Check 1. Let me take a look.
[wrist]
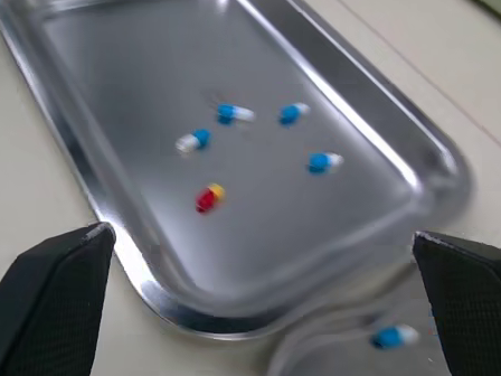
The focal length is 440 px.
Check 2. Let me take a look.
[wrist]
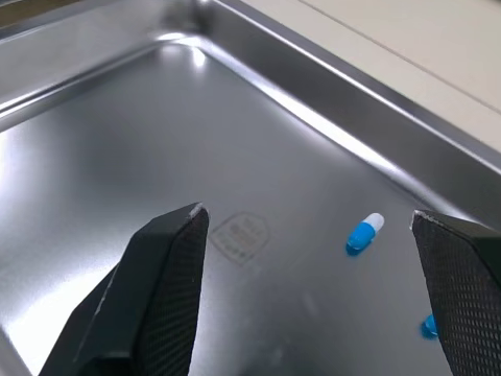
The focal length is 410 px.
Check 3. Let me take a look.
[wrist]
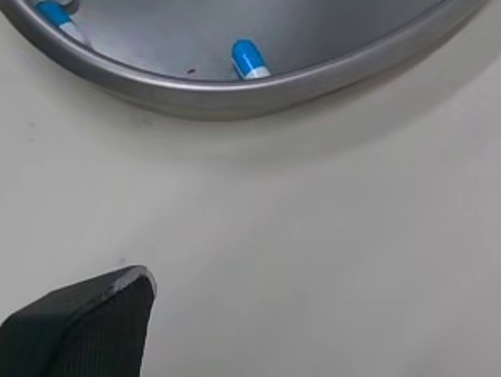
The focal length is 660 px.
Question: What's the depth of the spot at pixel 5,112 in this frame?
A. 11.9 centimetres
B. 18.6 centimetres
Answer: B

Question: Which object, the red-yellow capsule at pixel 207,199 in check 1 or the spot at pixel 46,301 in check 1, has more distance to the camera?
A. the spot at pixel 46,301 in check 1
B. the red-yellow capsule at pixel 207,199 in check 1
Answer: B

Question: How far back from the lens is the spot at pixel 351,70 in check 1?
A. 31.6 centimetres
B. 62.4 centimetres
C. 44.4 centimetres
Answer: A

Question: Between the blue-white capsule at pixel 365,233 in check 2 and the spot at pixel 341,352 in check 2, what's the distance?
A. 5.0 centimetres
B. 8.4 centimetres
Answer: A

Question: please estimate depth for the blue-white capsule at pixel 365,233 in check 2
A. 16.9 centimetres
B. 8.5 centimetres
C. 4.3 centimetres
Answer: A

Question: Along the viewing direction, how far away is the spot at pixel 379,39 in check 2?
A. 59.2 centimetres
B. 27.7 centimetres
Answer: B

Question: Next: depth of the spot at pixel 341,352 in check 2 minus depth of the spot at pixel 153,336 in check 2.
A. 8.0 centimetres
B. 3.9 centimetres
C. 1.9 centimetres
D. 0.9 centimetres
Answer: A

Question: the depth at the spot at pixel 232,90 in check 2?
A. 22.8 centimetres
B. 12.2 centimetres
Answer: A

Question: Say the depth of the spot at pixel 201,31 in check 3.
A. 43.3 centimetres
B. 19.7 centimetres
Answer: B

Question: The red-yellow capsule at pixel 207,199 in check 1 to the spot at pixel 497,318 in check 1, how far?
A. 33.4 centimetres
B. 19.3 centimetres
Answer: B

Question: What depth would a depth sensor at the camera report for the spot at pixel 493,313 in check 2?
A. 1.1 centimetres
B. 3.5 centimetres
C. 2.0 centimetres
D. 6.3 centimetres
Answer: D

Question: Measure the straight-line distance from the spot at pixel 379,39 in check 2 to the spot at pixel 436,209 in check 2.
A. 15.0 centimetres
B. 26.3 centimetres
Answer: A

